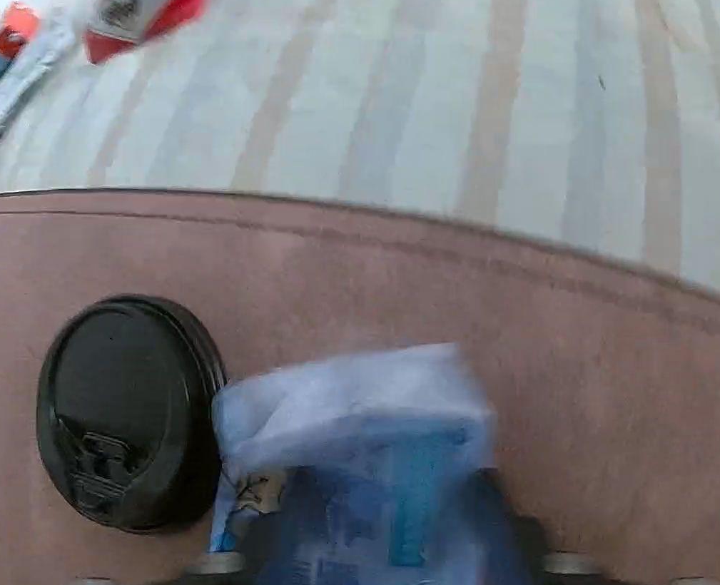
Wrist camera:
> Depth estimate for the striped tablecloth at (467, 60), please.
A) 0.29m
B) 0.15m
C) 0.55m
B) 0.15m
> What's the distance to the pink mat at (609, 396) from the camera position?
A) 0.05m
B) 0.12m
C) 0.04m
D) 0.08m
B) 0.12m
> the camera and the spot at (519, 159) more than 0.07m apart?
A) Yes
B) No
A) Yes
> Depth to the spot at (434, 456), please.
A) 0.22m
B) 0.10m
B) 0.10m
